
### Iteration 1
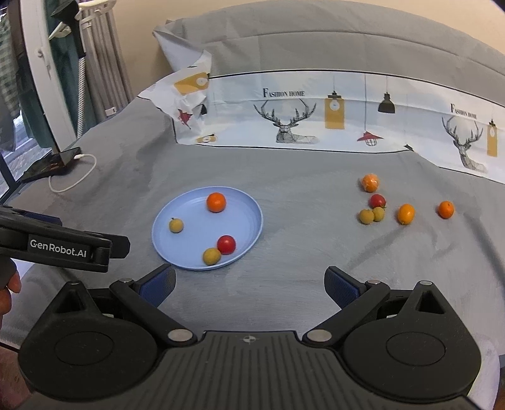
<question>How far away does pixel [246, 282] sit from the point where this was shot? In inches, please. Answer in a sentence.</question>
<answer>From the look of it, pixel [246, 282] is 13.3 inches from the camera.</answer>
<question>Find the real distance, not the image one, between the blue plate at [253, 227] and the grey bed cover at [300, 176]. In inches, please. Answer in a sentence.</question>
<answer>In the real scene, the blue plate at [253, 227] and the grey bed cover at [300, 176] are separated by 7.3 inches, point to point.</answer>

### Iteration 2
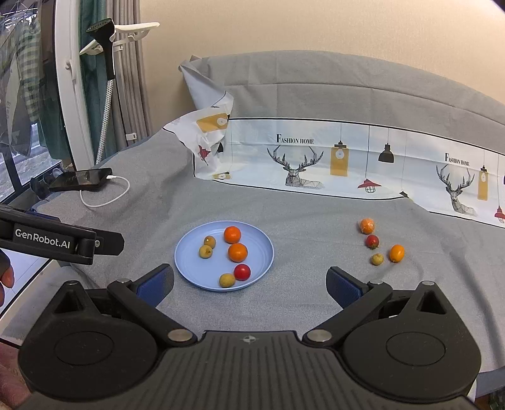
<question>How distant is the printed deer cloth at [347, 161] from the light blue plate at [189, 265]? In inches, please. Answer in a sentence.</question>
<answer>The Euclidean distance from the light blue plate at [189, 265] to the printed deer cloth at [347, 161] measures 23.6 inches.</answer>
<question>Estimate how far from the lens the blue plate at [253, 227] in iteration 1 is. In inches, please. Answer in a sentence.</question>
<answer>The blue plate at [253, 227] in iteration 1 appears at a camera distance of 15.9 inches.</answer>

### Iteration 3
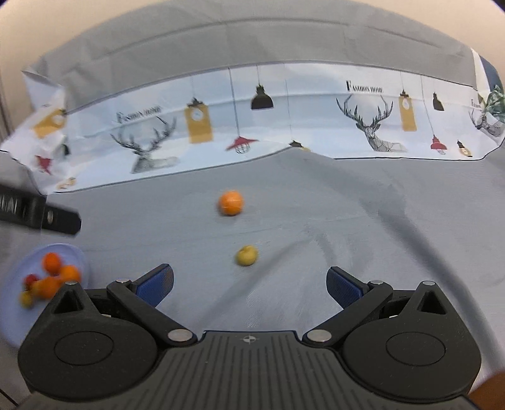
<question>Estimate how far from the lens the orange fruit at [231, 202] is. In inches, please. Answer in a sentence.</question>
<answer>The image puts the orange fruit at [231, 202] at a depth of 14.2 inches.</answer>
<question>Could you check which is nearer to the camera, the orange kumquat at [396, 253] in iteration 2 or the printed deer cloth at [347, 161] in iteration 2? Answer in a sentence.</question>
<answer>Between the orange kumquat at [396, 253] in iteration 2 and the printed deer cloth at [347, 161] in iteration 2, the one closer to the camera is the orange kumquat.</answer>
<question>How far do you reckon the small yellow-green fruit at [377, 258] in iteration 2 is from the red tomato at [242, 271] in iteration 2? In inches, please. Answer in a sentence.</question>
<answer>A straight line from the small yellow-green fruit at [377, 258] in iteration 2 to the red tomato at [242, 271] in iteration 2 would be 11.0 inches long.</answer>
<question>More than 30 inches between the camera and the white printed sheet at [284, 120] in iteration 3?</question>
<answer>No.</answer>
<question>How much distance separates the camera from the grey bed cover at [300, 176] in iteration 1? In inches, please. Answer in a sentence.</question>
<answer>The image puts the grey bed cover at [300, 176] in iteration 1 at a depth of 20.3 inches.</answer>
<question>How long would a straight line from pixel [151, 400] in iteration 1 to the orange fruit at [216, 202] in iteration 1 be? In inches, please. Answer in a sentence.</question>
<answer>Taking depth into account, pixel [151, 400] in iteration 1 and the orange fruit at [216, 202] in iteration 1 are 16.3 inches apart.</answer>
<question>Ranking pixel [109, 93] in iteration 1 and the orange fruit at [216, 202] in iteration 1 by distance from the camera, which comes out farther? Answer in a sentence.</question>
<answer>Of pixel [109, 93] in iteration 1 and the orange fruit at [216, 202] in iteration 1, the camera is farther from pixel [109, 93] in iteration 1.</answer>
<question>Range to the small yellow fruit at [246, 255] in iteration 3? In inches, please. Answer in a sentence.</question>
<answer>The small yellow fruit at [246, 255] in iteration 3 sits 11.5 inches from the camera.</answer>
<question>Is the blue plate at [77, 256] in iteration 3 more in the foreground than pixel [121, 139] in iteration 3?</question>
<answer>Yes.</answer>
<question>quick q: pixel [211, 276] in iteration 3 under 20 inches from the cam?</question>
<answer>Yes.</answer>
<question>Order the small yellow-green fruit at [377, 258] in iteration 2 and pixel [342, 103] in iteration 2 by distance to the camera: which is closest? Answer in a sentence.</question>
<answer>Between the small yellow-green fruit at [377, 258] in iteration 2 and pixel [342, 103] in iteration 2, the one closer to the camera is the small yellow-green fruit at [377, 258] in iteration 2.</answer>
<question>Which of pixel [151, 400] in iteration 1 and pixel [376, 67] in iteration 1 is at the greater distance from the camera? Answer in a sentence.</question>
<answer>Between pixel [151, 400] in iteration 1 and pixel [376, 67] in iteration 1, the greater distance from the camera belongs to pixel [376, 67] in iteration 1.</answer>
